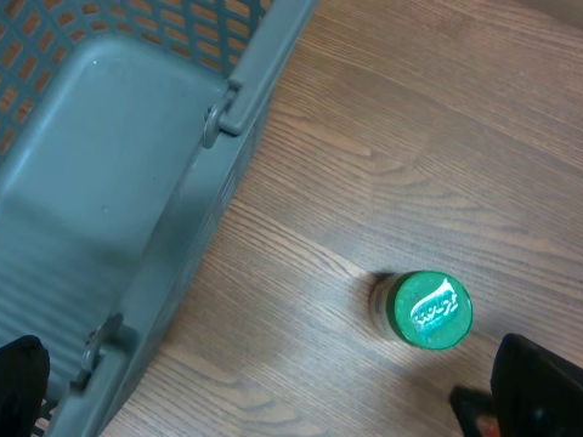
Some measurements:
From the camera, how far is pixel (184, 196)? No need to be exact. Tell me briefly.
Somewhere near 6 in.
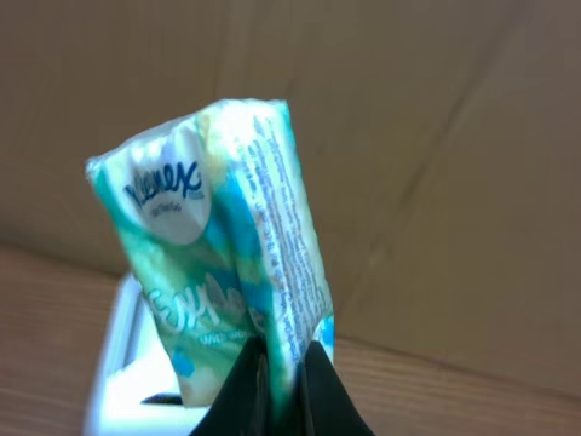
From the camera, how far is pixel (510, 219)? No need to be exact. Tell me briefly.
Somewhere near 11 in.
